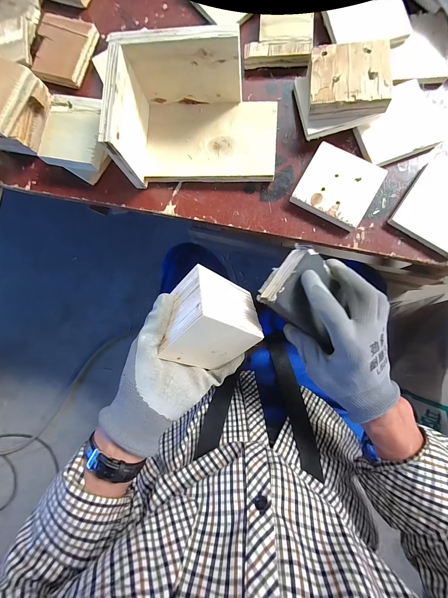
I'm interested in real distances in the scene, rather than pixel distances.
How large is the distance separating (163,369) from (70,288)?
3.186 feet

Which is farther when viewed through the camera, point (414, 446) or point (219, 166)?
point (219, 166)

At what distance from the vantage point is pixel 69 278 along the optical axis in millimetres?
1052

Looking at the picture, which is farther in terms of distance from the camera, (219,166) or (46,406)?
(46,406)

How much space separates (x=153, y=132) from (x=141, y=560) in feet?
1.508

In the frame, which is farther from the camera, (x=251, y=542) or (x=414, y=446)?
(x=414, y=446)

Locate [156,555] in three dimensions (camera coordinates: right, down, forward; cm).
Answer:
(-5.5, 20.9, 20.2)

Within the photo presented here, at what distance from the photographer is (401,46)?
0.318 metres

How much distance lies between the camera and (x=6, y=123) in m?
0.322

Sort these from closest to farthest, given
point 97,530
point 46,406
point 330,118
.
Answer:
point 97,530 → point 330,118 → point 46,406

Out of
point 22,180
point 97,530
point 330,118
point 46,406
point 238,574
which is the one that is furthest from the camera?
point 46,406

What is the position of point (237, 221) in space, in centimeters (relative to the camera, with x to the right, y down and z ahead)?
(1.9, -10.5, 33.7)

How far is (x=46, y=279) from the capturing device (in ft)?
3.411

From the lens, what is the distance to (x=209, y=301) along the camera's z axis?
26.0 centimetres

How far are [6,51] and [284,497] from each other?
68.9 cm

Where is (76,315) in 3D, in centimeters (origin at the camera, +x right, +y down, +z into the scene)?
(-62.5, 7.0, 105.0)

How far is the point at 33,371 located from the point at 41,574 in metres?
0.985

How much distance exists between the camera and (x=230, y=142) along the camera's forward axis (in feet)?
1.076

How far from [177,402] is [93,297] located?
37.13 inches

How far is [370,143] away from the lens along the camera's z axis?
1.040 feet

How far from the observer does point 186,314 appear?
26.6cm

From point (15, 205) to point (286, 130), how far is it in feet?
3.702

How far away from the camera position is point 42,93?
1.136 feet
